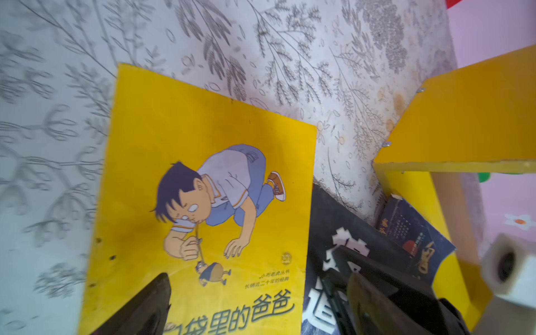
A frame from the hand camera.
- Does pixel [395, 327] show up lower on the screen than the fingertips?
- Yes.
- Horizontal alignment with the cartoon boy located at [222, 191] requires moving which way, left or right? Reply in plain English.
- Relative to the end effector, the cartoon boy located at [222, 191] falls on the left.
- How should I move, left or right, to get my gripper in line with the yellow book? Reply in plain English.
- The yellow book is positioned to the gripper's left.
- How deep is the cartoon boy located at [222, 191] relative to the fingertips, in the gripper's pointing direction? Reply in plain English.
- The fingertips would come level with the cartoon boy located at [222, 191] after a forward move of 5.3 cm.
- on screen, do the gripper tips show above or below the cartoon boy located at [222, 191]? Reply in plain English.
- In the image, the gripper tips are below the cartoon boy located at [222, 191].
